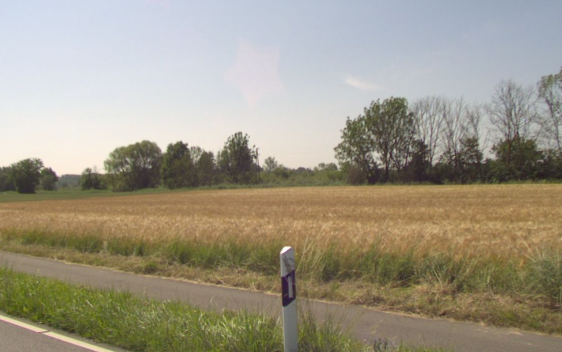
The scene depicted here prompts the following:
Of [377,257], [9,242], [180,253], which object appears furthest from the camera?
[9,242]

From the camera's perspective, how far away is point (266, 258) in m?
11.6

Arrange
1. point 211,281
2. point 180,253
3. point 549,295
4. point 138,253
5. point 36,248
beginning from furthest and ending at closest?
point 36,248 → point 138,253 → point 180,253 → point 211,281 → point 549,295

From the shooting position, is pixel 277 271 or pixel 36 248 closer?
pixel 277 271

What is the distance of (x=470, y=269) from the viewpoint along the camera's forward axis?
925 cm

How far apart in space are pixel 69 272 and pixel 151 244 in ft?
7.41

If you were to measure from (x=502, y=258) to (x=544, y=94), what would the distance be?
239 ft

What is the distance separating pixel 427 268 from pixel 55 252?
36.4 feet

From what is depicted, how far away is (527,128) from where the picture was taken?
79.1 meters

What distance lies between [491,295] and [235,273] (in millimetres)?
5013

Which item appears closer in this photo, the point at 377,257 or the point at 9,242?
the point at 377,257

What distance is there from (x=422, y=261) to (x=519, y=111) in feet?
246

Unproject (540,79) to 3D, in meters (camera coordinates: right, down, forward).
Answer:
(33.67, -12.17, 77.42)

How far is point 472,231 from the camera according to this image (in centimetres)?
1359

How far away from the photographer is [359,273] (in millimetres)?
10115

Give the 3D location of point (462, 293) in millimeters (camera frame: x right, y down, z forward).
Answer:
(2683, 1700, 8685)

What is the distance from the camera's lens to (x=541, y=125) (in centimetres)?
7623

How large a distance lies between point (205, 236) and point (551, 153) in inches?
3094

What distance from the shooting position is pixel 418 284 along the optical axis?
9.41 m

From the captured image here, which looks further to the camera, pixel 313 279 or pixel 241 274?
pixel 241 274

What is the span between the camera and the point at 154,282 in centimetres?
1125

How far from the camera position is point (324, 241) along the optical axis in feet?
41.4

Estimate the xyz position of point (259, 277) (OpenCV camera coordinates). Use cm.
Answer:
(-43, 192, 1115)
